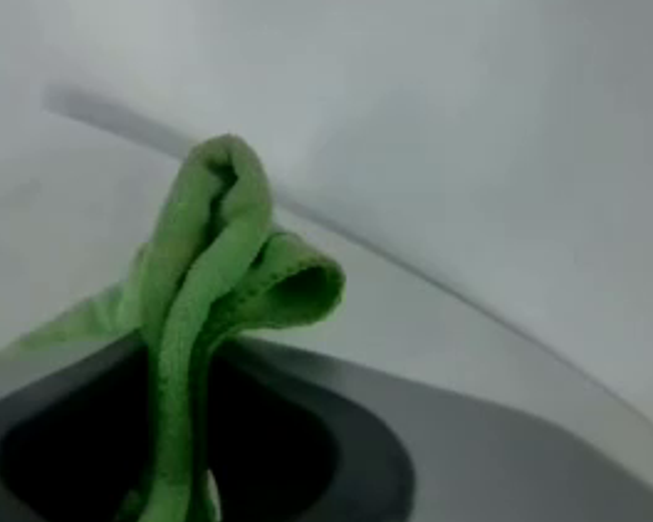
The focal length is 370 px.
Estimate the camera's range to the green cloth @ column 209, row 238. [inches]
The image puts the green cloth @ column 209, row 238 at a depth of 4.0 inches.
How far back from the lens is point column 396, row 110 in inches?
From where the picture was taken, point column 396, row 110 is about 5.7 inches away.
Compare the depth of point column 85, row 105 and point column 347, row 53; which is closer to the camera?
Between point column 85, row 105 and point column 347, row 53, the one more in the foreground is point column 347, row 53.
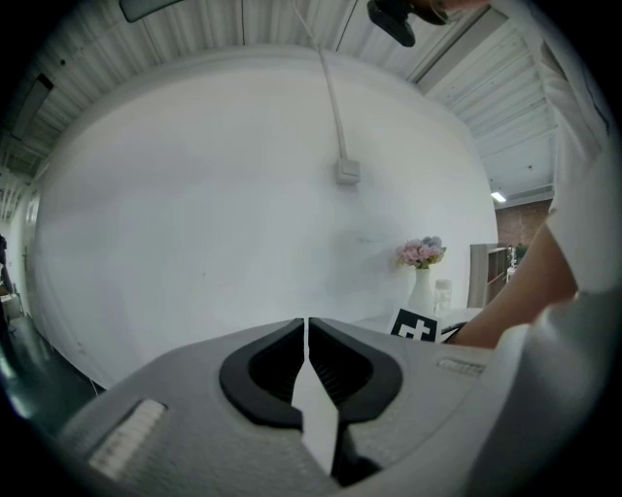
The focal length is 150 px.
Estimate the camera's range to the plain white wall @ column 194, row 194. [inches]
The image puts the plain white wall @ column 194, row 194 at a depth of 17.1 inches.
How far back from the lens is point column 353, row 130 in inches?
From where the picture was taken, point column 353, row 130 is about 22.3 inches away.
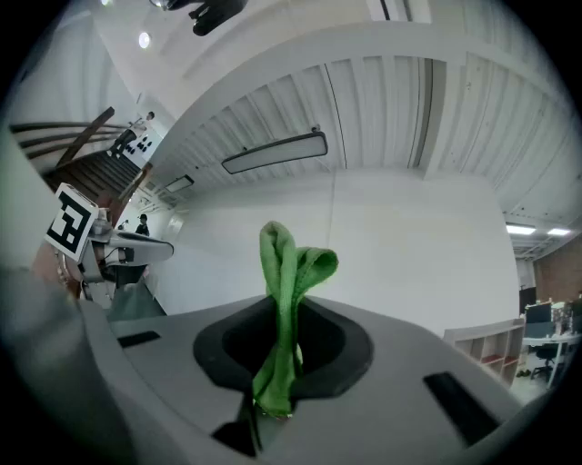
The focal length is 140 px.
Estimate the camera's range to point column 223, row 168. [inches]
The image puts point column 223, row 168 at a depth of 80.3 inches.
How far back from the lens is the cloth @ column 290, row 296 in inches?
From where the picture was taken, the cloth @ column 290, row 296 is about 3.7 inches away.
